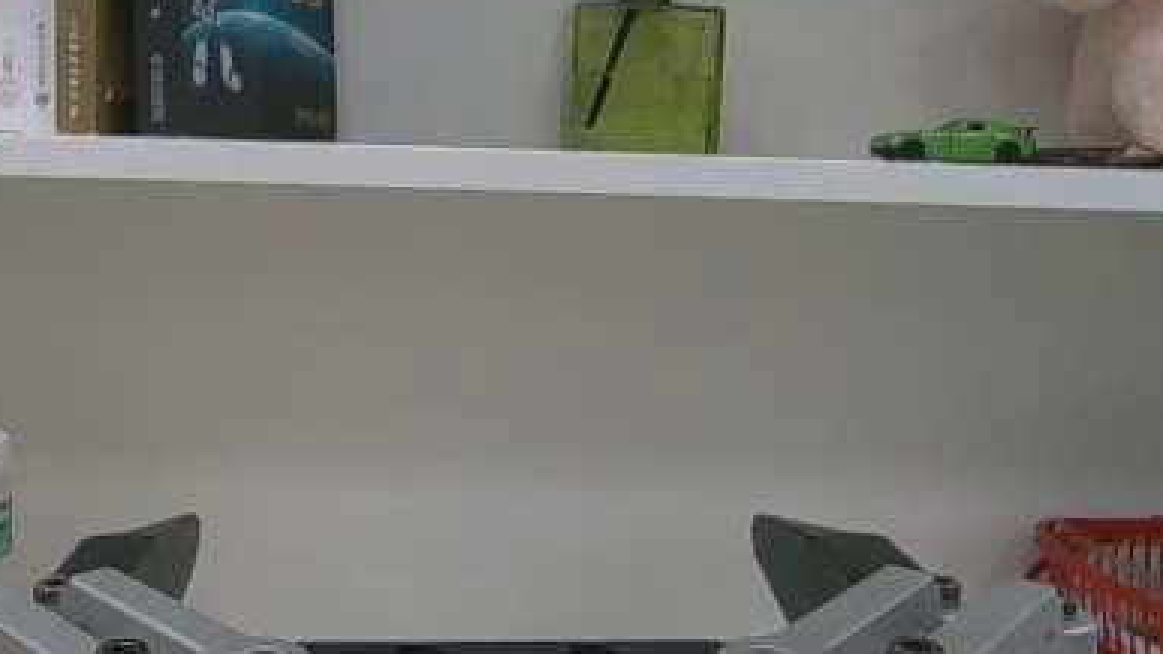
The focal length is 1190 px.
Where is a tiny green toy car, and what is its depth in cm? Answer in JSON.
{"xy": [956, 140], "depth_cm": 62.1}
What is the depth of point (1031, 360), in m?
0.772
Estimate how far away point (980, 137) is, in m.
0.616
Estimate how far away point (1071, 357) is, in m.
0.773
